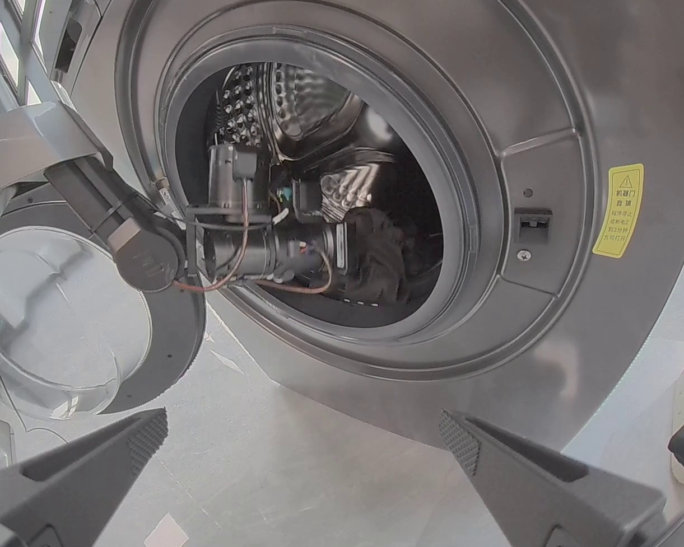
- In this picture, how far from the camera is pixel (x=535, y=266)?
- The depth is 171 millimeters.
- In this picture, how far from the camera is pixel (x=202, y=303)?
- The depth is 415 millimeters.
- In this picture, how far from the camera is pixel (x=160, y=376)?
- The depth is 414 millimeters.
